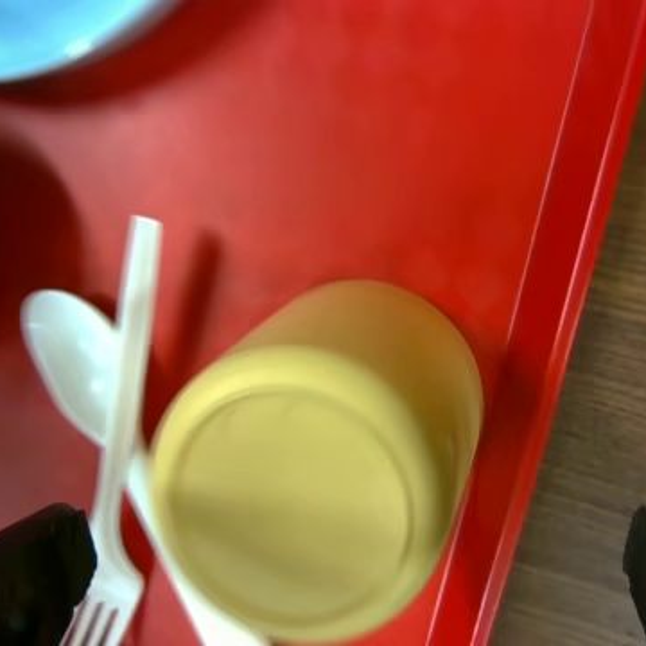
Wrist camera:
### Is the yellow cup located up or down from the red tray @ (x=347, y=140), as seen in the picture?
Down

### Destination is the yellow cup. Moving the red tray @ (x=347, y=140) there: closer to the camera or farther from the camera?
Closer

